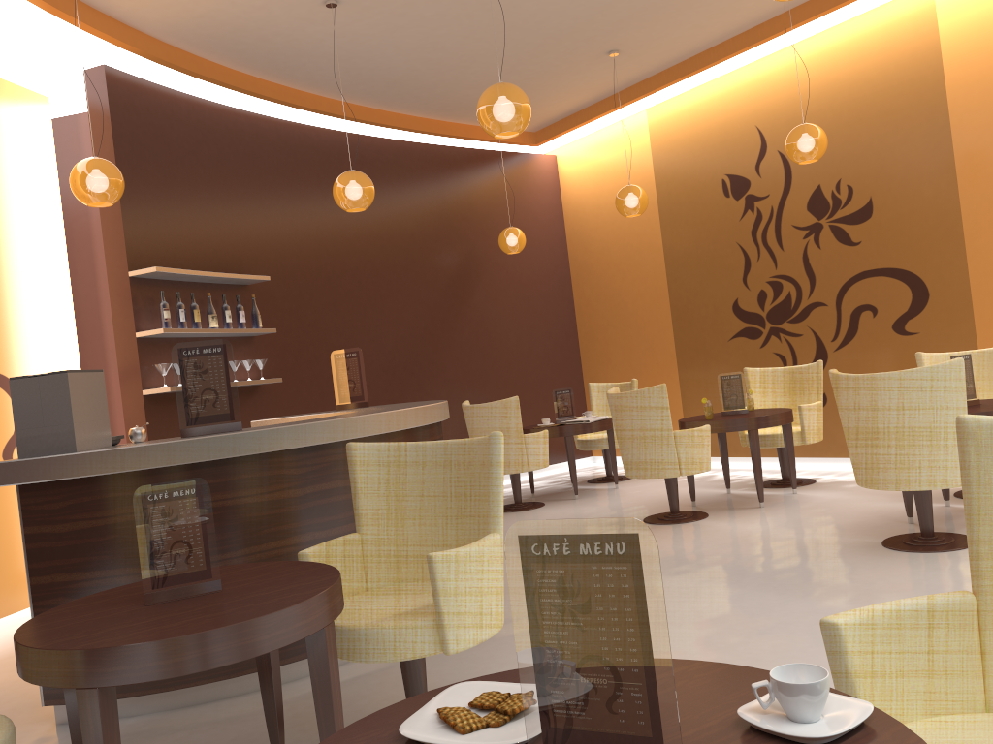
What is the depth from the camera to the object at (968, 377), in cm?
526.7
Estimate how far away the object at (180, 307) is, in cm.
650.6
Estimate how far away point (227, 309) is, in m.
6.93
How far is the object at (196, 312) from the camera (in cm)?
665.1
